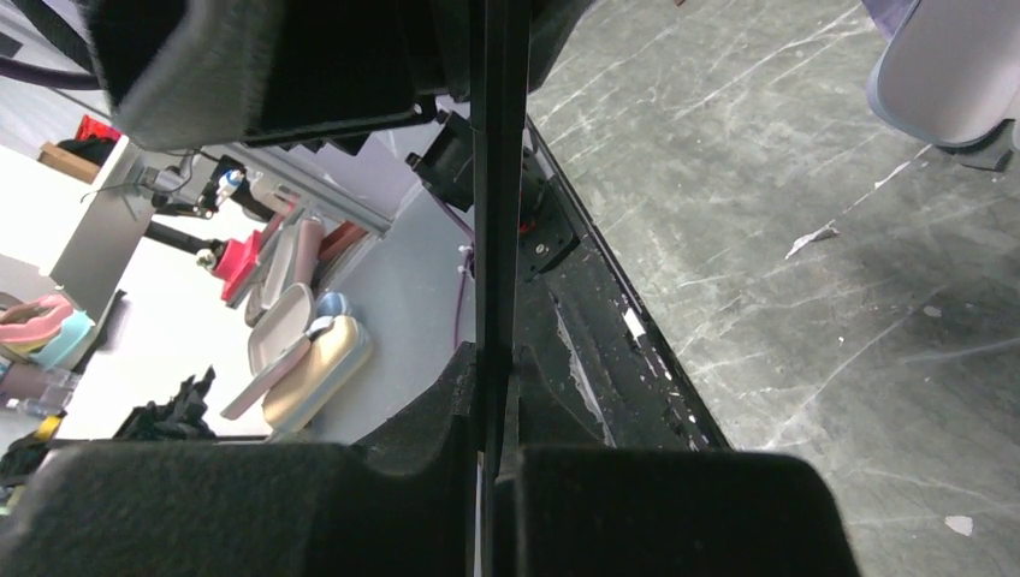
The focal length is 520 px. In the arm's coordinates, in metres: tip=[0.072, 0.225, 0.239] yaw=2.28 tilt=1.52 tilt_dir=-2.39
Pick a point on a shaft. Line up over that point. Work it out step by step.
Shaft: pixel (499, 216)
Going straight down, the gripper lands at: (805, 499)
Gap right in the picture ~ 0.039 m, after correcting for the viewing angle (in raw pixels, the point is left of the landing spot)
Gap up in the picture ~ 0.001 m
Picture right, in the arm's axes = (cos(yaw), sin(yaw)) = (cos(2.28), sin(2.28)) = (-0.651, 0.759)
Picture up, in the arm's axes = (-sin(yaw), cos(yaw)) = (-0.759, -0.651)
Move = gap right * picture right + gap up * picture up = 0.039 * (-0.651, 0.759) + 0.001 * (-0.759, -0.651) = (-0.026, 0.029) m
Target = tip + move = (0.072, 0.225) + (-0.026, 0.029) = (0.046, 0.254) m
Distance to move = sqrt((-0.026)**2 + 0.029**2) = 0.039 m
Lined up already (within 0.02 m)? 0.039 >= 0.02, so no
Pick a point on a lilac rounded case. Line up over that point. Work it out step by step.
Lilac rounded case: pixel (944, 66)
Going straight down, the gripper lands at: (805, 499)
Gap right in the picture ~ 0.158 m
Gap up in the picture ~ 0.213 m
Picture right, in the arm's axes = (cos(yaw), sin(yaw)) = (cos(2.28), sin(2.28)) = (-0.651, 0.759)
Picture up, in the arm's axes = (-sin(yaw), cos(yaw)) = (-0.759, -0.651)
Move = gap right * picture right + gap up * picture up = 0.158 * (-0.651, 0.759) + 0.213 * (-0.759, -0.651) = (-0.265, -0.019) m
Target = tip + move = (0.072, 0.225) + (-0.265, -0.019) = (-0.193, 0.206) m
Distance to move = sqrt((-0.265)**2 + (-0.019)**2) = 0.266 m
Lined up already (within 0.02 m)? 0.266 >= 0.02, so no
